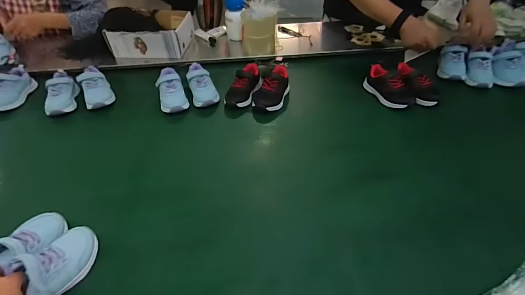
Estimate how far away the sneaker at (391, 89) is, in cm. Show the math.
Opposite edges: (371, 66), (413, 103)
True span across the line of sight ≈ 14.8 cm
Span in the image = √((413 − 371)² + (103 − 66)²) = 56 px
Focal length ≈ 300 px
Depth = focal length × true span ÷ span in the image = 300 × 14.8 ÷ 56 = 79.3 cm
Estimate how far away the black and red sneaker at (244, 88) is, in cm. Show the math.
Opposite edges: (255, 62), (234, 107)
True span across the line of sight ≈ 13.5 cm
Span in the image = √((255 − 234)² + (107 − 62)²) = 50 px
Depth = focal length × true span ÷ span in the image = 300 × 13.5 ÷ 50 = 81.0 cm
